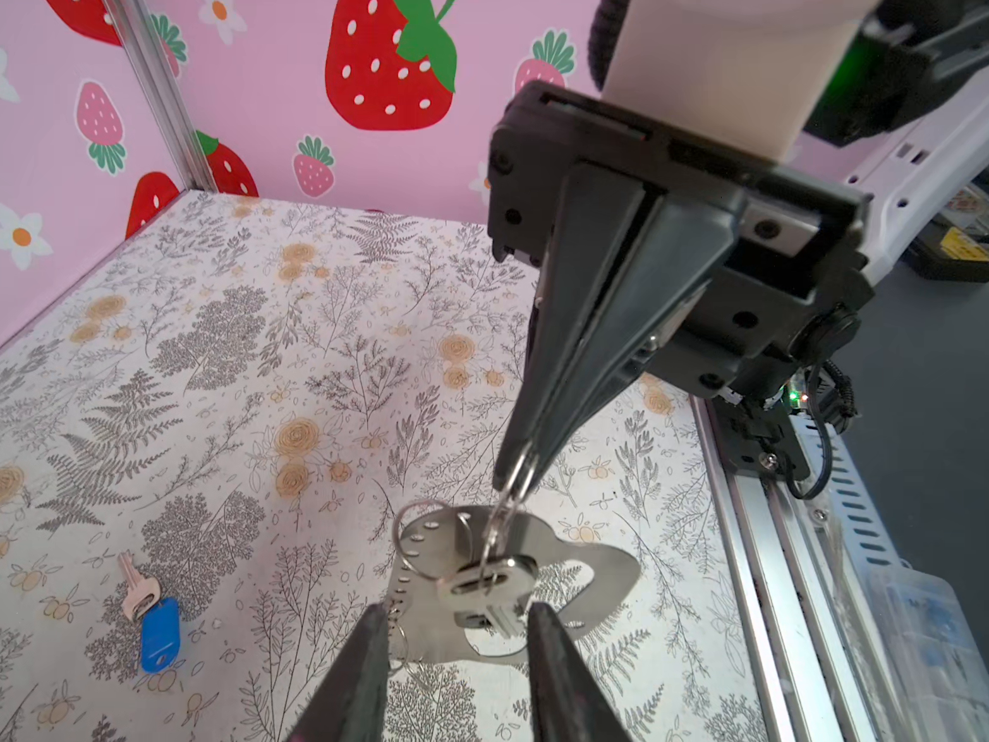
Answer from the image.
Measured left/right from the fingertips, the blue-tagged key at (156, 631) sits 7.8 in to the left.
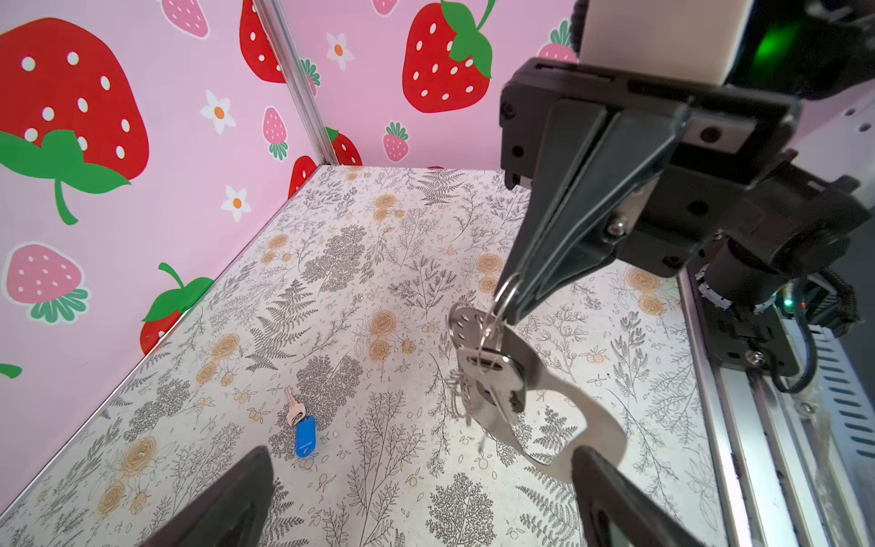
Measured left/right from the fingertips, the blue tag at (303, 433) sits 5.3 in to the left.
